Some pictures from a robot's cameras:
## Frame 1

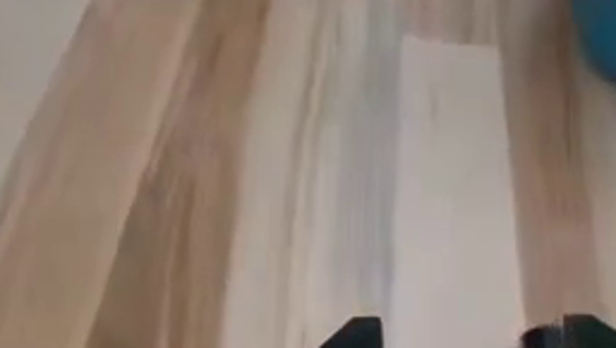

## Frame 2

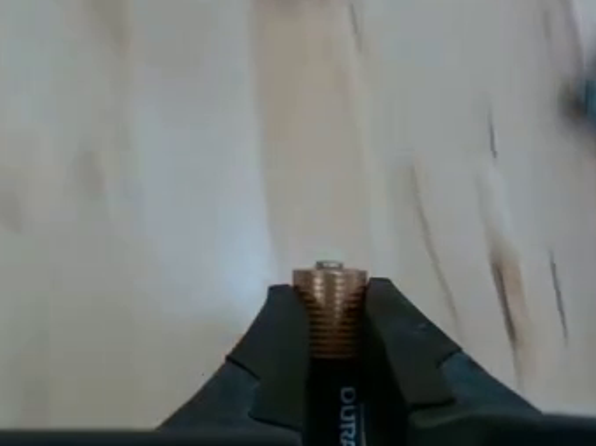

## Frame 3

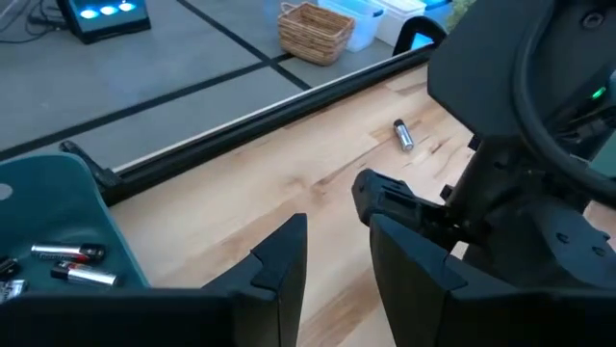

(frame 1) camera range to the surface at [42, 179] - 27 centimetres.
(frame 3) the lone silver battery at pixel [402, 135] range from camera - 40 centimetres.
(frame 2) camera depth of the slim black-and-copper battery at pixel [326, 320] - 9 centimetres.
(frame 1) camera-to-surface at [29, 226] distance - 25 centimetres.
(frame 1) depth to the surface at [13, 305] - 23 centimetres.
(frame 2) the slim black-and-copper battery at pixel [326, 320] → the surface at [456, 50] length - 16 centimetres.
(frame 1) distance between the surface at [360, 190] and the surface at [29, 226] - 11 centimetres.
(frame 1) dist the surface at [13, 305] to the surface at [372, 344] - 17 centimetres.
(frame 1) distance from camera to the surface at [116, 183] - 27 centimetres.
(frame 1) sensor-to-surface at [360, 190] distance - 27 centimetres.
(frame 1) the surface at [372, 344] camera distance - 9 centimetres.
